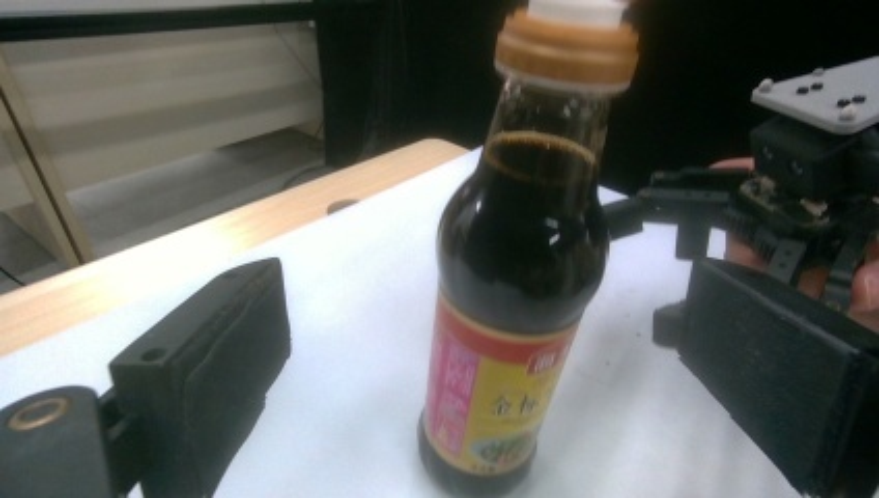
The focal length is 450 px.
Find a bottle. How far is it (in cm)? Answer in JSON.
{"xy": [523, 231], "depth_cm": 14.7}
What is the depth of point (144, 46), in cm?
124.6
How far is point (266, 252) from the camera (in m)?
0.403
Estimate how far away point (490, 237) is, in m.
0.151
